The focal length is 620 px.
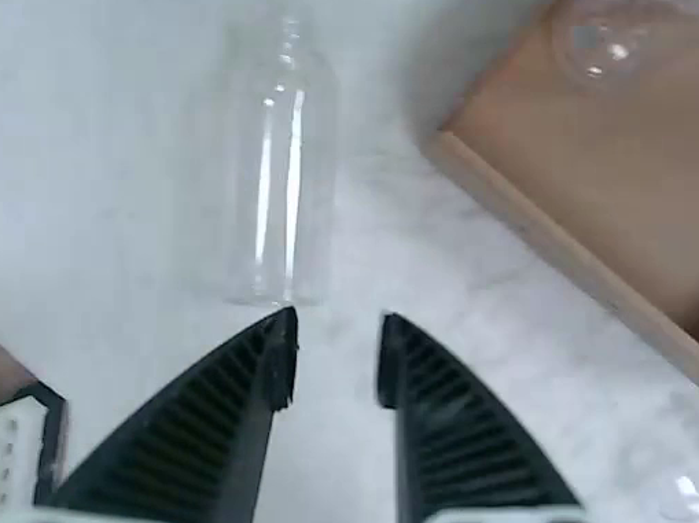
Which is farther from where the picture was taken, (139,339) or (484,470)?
(139,339)

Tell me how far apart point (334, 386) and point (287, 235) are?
0.223 feet

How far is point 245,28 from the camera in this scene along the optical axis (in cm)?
26.3

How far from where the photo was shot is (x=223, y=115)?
0.264 m

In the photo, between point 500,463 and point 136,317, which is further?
point 136,317

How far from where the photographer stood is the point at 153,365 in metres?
0.269

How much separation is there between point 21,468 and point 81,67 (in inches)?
7.01

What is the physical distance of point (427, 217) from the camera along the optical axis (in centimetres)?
26.2

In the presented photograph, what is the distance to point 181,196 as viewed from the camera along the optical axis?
265 mm

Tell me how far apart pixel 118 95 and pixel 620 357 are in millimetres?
240

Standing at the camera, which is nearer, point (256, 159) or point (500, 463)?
point (500, 463)

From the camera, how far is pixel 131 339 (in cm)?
26.8

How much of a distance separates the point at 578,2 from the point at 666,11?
0.036 meters

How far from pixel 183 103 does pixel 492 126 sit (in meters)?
0.132

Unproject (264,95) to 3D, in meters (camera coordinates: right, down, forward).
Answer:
(-0.036, -0.070, 0.263)

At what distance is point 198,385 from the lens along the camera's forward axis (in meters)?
0.111

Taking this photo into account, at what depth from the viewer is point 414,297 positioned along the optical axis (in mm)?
263

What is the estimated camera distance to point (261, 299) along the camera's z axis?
266mm

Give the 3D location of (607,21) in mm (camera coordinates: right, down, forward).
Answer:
(108, -101, 263)

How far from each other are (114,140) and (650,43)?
229 mm

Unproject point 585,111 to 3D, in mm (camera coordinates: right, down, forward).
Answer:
(100, -63, 264)
